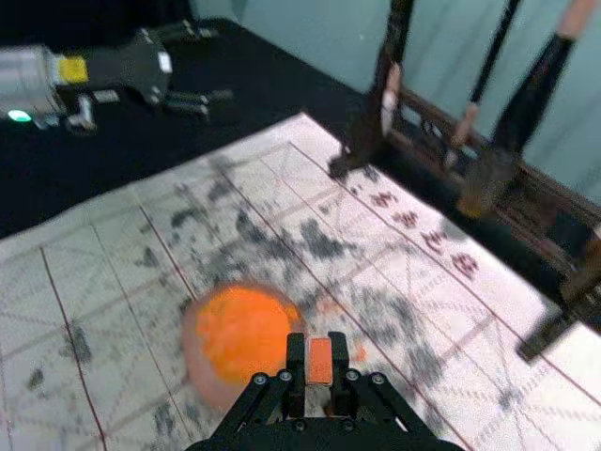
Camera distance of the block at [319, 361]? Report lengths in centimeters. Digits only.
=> 15.0
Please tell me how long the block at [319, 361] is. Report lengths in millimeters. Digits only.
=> 18
